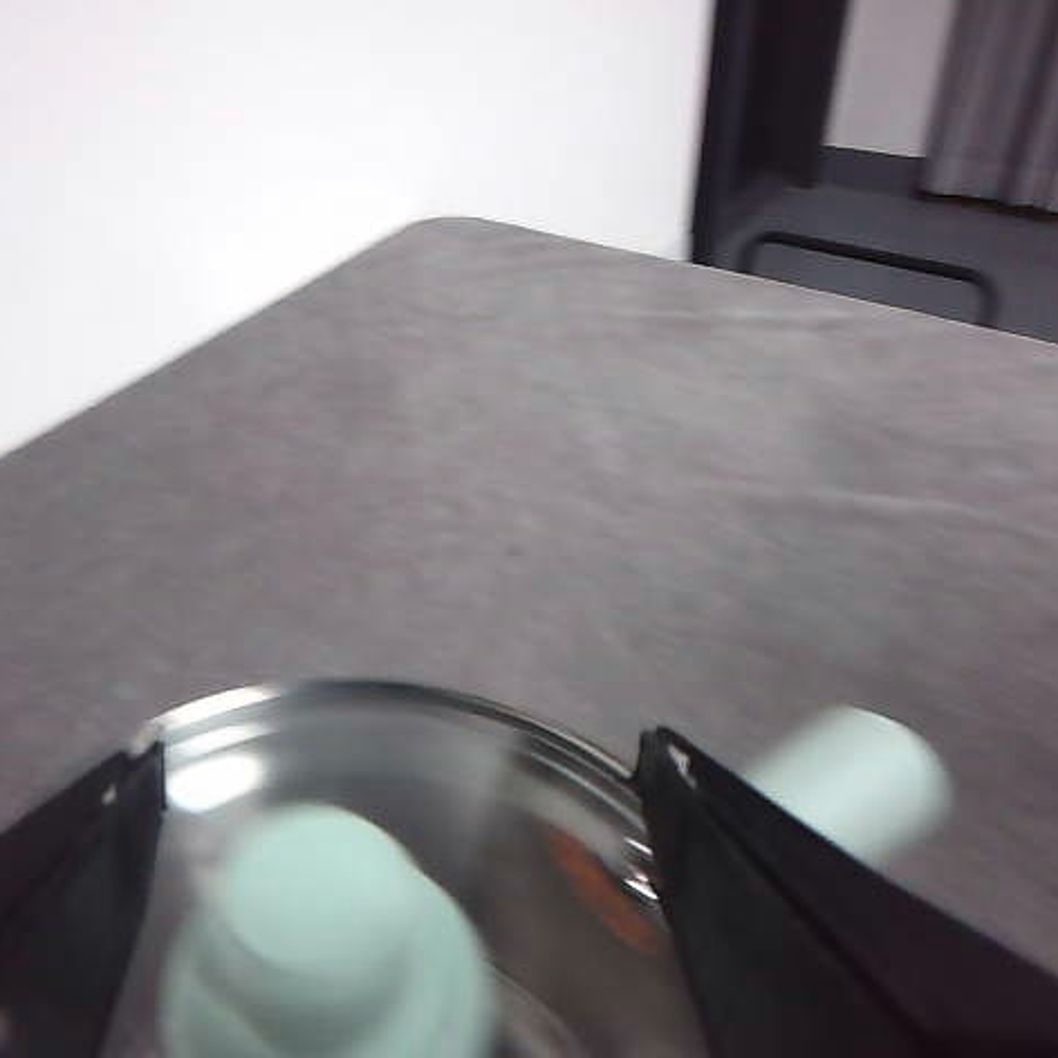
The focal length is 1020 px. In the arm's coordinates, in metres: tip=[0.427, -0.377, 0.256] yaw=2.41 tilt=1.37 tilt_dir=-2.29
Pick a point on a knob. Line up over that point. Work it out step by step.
Knob: at (321, 938)
Where the gripper would land: (442, 1017)
Gap right in the image ≈ -0.015 m
Gap up in the image ≈ 0.002 m
Image right, in the arm's axes = (cos(yaw), sin(yaw)) = (cos(2.41), sin(2.41)) = (-0.744, 0.668)
Image up, in the arm's axes = (-sin(yaw), cos(yaw)) = (-0.668, -0.744)
Move = gap right × image right + gap up × image up = -0.015 × (-0.744, 0.668) + 0.002 × (-0.668, -0.744) = (0.010, -0.012) m
Target = tip + move = (0.427, -0.377) + (0.010, -0.012) = (0.437, -0.389) m
Length of the move = √(0.010² + (-0.012)²) = 0.016 m
Already lined up (within 0.02 m)? 0.016 < 0.02, so yes
